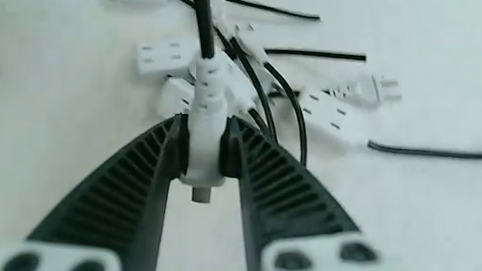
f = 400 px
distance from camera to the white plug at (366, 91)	31.2 cm
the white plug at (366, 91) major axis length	5.2 cm
